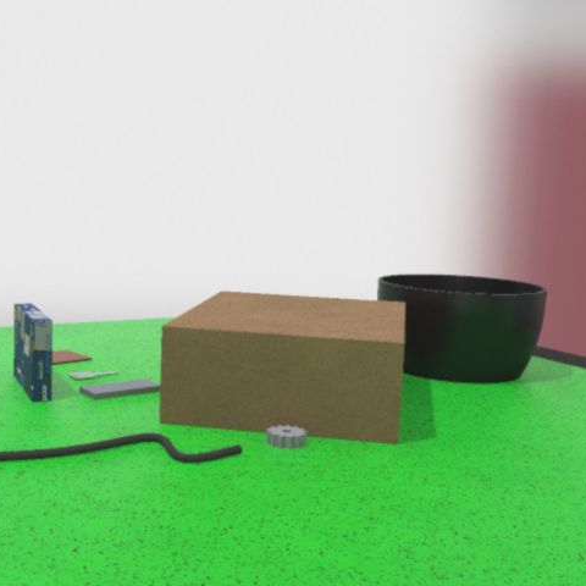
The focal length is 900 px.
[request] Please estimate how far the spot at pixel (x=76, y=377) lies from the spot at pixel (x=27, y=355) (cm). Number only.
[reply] 7.9
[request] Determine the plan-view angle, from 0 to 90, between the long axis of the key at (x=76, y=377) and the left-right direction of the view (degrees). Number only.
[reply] 36
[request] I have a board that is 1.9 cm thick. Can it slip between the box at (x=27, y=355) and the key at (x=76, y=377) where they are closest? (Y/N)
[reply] Y
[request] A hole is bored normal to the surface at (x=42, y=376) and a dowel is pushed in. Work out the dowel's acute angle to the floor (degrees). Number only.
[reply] 0
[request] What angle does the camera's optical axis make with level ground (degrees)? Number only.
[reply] 7
